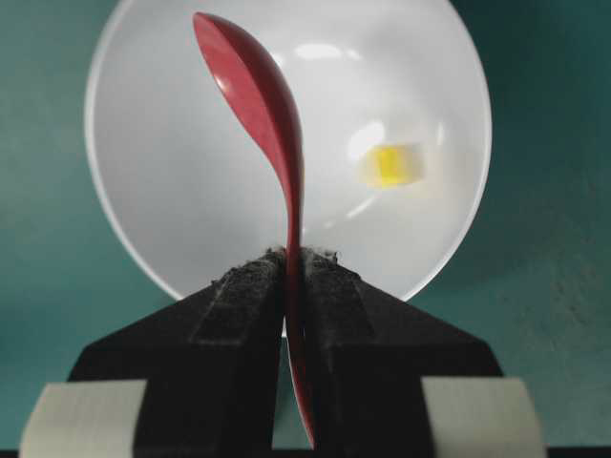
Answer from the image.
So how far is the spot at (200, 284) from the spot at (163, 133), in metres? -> Looks like 0.070 metres.
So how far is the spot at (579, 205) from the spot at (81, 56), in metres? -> Looks like 0.249 metres.
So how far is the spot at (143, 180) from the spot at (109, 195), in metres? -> Looks like 0.018 metres.
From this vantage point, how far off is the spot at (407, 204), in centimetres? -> I'd estimate 26.7 centimetres.
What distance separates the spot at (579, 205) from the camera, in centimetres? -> 28.5 centimetres, roughly.
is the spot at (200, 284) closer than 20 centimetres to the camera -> Nope
